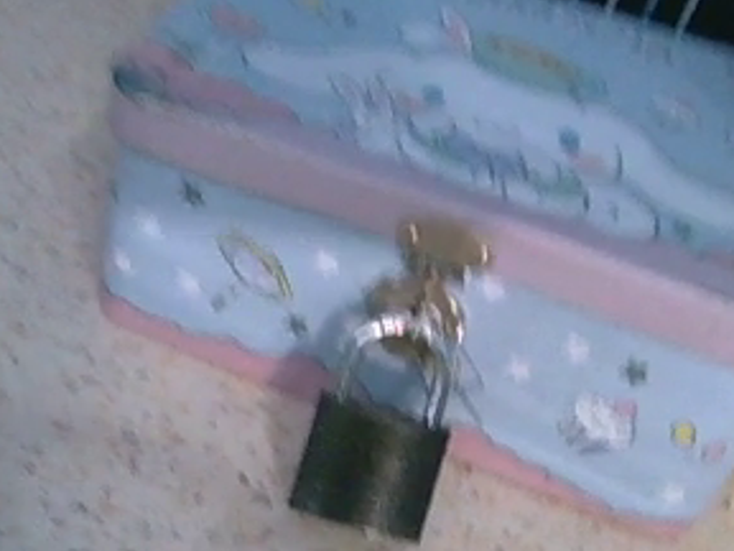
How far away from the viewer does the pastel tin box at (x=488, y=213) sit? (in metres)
Roughly 0.222m from the viewpoint.
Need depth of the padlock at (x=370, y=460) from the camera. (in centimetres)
I'd say 22.8cm.
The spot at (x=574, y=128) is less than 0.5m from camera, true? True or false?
true
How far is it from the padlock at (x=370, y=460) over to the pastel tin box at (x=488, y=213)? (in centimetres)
Close to 6.1cm.
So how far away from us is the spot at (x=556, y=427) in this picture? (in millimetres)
It's roughly 248mm from the lens.
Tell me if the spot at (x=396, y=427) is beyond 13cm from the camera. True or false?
true
